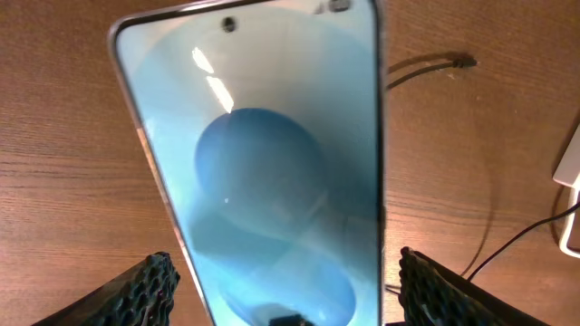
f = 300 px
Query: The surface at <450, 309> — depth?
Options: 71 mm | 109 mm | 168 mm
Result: 71 mm
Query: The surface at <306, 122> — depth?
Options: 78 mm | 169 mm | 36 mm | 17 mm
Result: 78 mm
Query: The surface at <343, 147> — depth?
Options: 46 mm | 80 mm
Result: 80 mm
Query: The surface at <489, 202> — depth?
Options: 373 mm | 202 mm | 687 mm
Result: 373 mm
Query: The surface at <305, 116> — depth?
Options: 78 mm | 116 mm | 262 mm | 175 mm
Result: 78 mm
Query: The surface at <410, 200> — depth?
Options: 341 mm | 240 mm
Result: 341 mm
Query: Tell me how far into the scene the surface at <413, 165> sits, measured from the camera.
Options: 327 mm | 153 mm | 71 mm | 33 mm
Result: 327 mm
